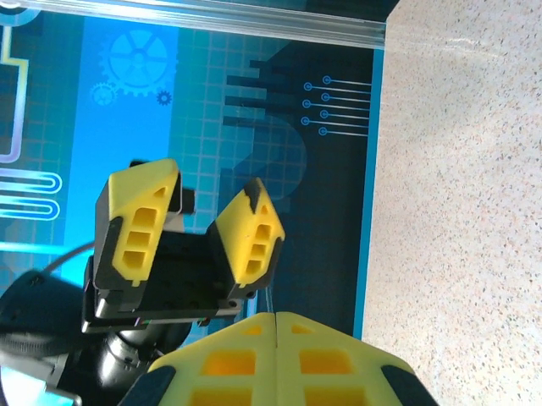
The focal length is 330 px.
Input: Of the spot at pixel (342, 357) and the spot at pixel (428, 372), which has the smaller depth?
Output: spot at pixel (342, 357)
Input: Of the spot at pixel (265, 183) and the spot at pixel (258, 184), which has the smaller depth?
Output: spot at pixel (258, 184)
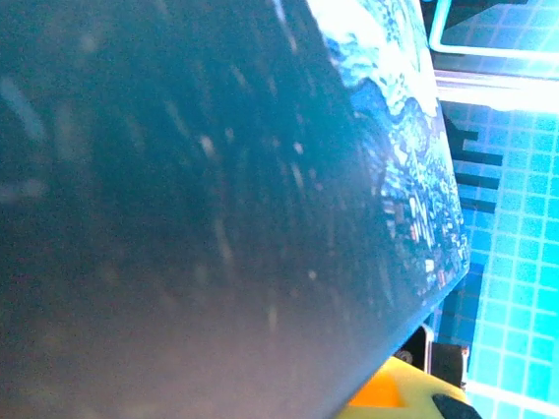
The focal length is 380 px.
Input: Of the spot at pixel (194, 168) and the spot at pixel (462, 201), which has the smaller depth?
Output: spot at pixel (194, 168)
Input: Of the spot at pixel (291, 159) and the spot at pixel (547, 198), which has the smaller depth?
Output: spot at pixel (291, 159)
